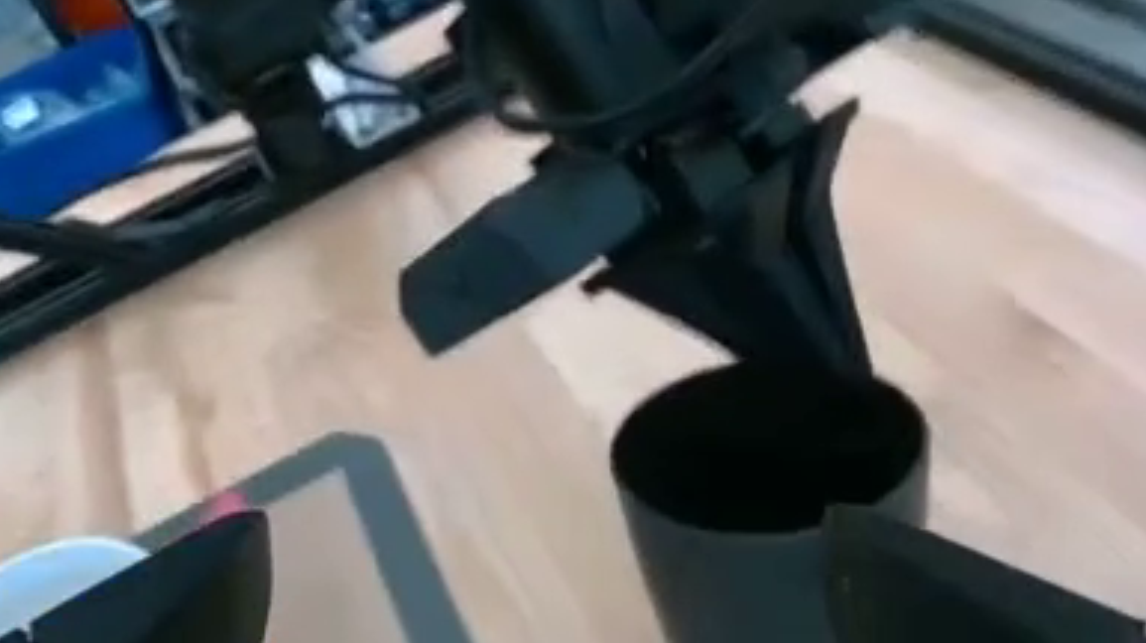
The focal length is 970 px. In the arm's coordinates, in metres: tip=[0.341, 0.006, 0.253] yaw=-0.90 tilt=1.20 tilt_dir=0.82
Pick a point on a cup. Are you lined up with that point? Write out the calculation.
Cup: pixel (772, 581)
Spot straight below the gripper: below the picture
Gap right in the picture ≈ 0.024 m
Gap up in the picture ≈ 0.069 m
Picture right, in the arm's axes = (cos(yaw), sin(yaw)) = (cos(-0.90), sin(-0.90)) = (0.622, -0.783)
Picture up, in the arm's axes = (-sin(yaw), cos(yaw)) = (0.783, 0.622)
Move = gap right × picture right + gap up × picture up = 0.024 × (0.622, -0.783) + 0.069 × (0.783, 0.622) = (0.069, 0.024) m
New position = tip + move = (0.341, 0.006) + (0.069, 0.024) = (0.410, 0.030) m
Distance to move = √(0.069² + 0.024²) = 0.073 m
Lined up (within 0.02 m)? 0.073 ≥ 0.02, so no
